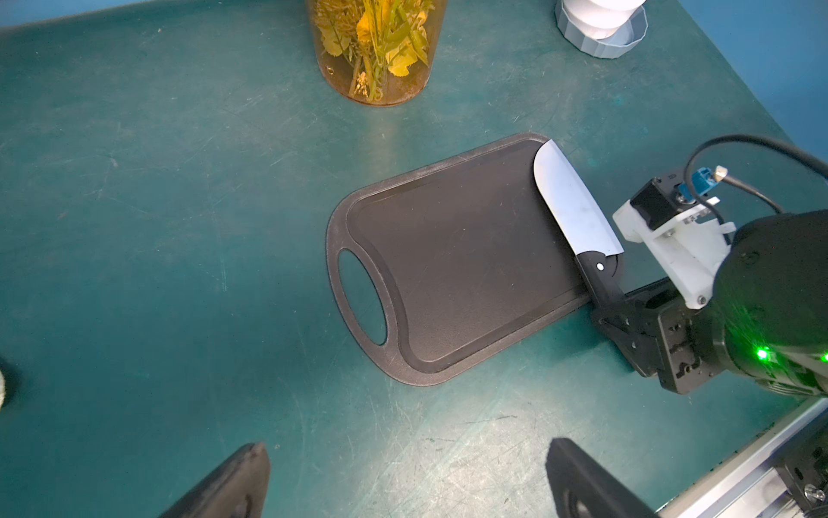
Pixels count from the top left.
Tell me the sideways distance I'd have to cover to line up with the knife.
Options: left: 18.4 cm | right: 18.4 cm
right: 18.4 cm
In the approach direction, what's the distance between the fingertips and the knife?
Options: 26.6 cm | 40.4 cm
26.6 cm
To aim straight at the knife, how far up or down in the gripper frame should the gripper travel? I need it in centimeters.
Up: 0.7 cm
